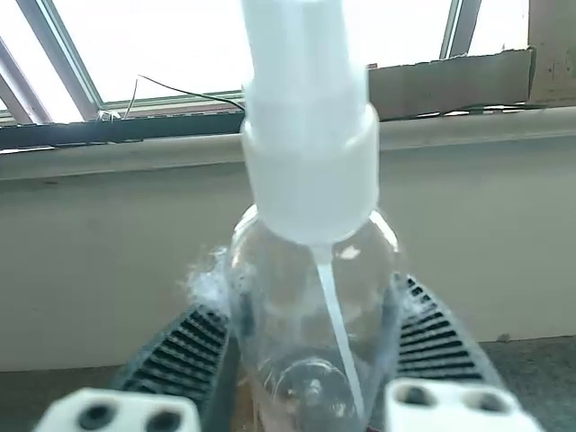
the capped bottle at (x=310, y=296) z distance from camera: 10.2 centimeters.
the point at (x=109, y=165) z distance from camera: 42.9 centimeters.
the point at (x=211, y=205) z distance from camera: 46.6 centimeters.
